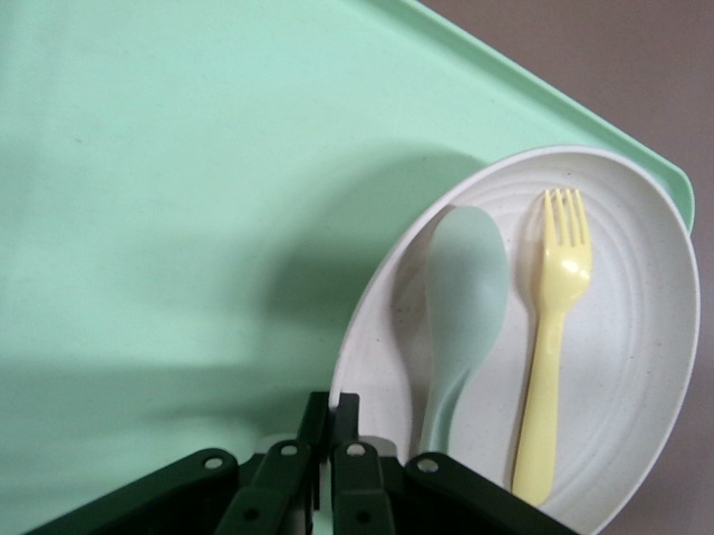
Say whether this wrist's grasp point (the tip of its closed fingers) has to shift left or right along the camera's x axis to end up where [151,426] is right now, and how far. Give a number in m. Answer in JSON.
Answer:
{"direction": "left", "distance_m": 0.067}

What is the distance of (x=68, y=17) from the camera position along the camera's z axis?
0.436 feet

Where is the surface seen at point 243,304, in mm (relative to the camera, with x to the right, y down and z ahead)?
(-46, 13, 170)

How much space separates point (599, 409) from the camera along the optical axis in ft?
0.699

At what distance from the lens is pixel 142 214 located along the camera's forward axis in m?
0.149

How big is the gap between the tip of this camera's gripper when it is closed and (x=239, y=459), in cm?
4.4

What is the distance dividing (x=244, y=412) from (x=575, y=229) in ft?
0.514

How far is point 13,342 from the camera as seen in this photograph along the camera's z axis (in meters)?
0.137

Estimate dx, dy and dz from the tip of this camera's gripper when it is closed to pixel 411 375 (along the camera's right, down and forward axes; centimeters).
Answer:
(3.1, -2.1, 1.0)

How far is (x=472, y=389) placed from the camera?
0.623 feet

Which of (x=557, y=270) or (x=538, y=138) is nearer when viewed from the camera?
(x=557, y=270)

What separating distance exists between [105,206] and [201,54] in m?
0.063

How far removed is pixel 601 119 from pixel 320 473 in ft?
0.757

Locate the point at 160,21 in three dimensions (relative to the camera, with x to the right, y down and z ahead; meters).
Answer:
(-0.067, -0.084, 0.144)

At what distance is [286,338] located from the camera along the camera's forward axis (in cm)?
18.0

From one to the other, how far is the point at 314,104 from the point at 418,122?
50mm

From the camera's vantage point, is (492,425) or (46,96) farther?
(492,425)

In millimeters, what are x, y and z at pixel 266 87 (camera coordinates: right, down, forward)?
(-36, -70, 163)

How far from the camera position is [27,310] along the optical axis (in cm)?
13.8

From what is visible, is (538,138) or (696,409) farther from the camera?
(696,409)

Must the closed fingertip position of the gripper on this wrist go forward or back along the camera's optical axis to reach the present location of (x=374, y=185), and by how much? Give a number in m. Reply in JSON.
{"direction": "forward", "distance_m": 0.025}

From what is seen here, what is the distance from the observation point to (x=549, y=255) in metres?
0.181

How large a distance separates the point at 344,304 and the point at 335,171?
0.058 metres

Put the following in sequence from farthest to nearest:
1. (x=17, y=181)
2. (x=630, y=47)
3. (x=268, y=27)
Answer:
1. (x=630, y=47)
2. (x=268, y=27)
3. (x=17, y=181)

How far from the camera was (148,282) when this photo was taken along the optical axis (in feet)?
0.501

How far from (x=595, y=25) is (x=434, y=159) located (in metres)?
0.133

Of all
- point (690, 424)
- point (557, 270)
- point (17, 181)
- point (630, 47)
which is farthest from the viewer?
point (690, 424)
